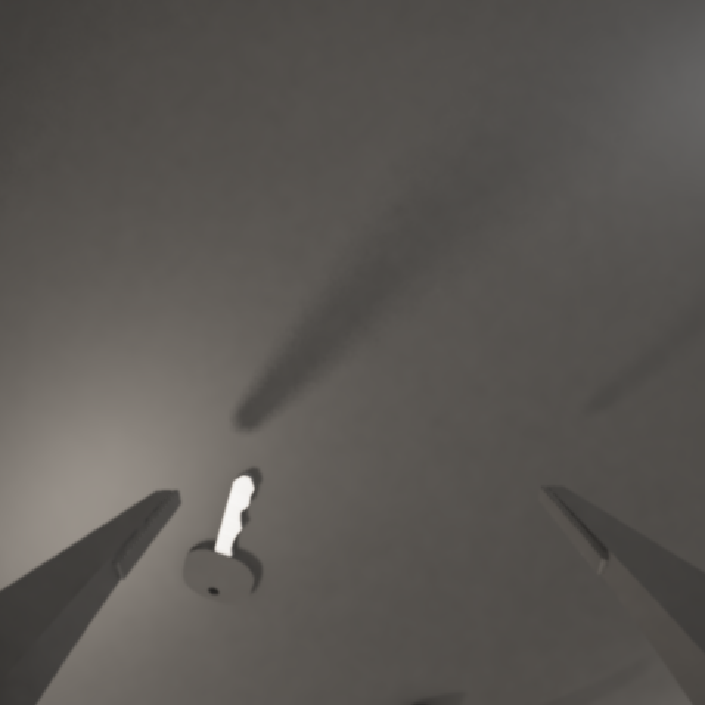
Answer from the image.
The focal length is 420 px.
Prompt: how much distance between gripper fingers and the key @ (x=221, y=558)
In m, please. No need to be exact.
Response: 0.06 m

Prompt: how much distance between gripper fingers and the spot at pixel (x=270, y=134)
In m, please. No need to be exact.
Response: 0.09 m

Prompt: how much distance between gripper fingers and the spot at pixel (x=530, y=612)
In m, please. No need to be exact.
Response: 0.10 m

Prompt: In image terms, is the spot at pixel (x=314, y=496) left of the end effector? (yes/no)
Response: yes

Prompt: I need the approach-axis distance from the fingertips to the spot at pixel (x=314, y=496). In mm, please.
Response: 19 mm

